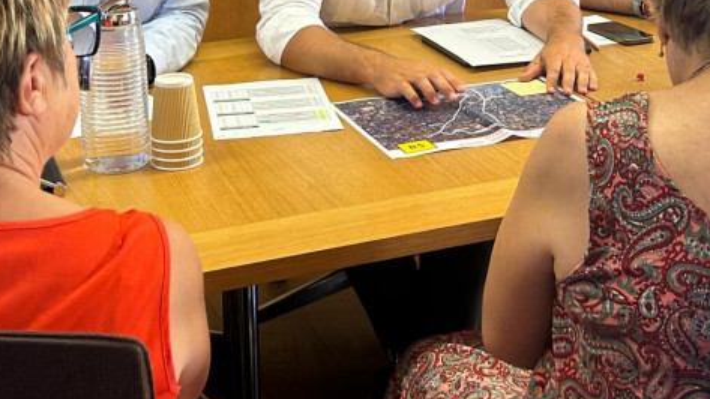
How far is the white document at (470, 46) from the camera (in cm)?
265.6
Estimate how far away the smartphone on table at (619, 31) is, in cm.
278.5
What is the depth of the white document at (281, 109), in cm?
228.7
